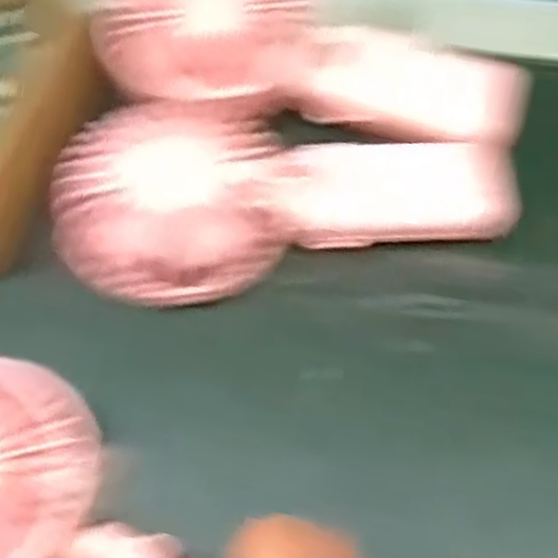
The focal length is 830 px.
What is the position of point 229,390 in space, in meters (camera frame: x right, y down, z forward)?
(-0.028, 0.063, 0.469)

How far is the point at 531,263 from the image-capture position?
48.0 cm

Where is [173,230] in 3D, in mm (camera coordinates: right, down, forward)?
(-44, -20, 344)

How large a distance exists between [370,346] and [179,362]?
0.360ft

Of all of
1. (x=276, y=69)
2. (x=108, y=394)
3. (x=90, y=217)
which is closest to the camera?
(x=90, y=217)

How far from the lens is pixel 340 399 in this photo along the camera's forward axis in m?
0.481

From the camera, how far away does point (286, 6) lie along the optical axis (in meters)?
0.393

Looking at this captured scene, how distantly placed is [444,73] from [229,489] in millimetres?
256

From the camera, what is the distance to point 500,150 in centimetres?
37.7

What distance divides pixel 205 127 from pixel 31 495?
0.557ft

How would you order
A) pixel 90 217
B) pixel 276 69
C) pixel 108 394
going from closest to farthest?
pixel 90 217 < pixel 276 69 < pixel 108 394

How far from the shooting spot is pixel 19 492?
11.81 inches

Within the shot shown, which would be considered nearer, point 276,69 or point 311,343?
point 276,69

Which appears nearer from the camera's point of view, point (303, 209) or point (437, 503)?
point (303, 209)

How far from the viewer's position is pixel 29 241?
0.405 metres

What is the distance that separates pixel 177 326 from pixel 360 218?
0.459ft

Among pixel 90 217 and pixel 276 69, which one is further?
pixel 276 69

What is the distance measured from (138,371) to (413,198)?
18.0 cm

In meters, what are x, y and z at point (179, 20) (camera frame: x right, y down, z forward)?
(-0.046, -0.119, 0.379)

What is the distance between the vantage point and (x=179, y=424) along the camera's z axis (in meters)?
0.460

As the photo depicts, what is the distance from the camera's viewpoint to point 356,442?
478mm

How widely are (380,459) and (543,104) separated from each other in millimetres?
224

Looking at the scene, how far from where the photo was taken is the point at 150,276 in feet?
1.154
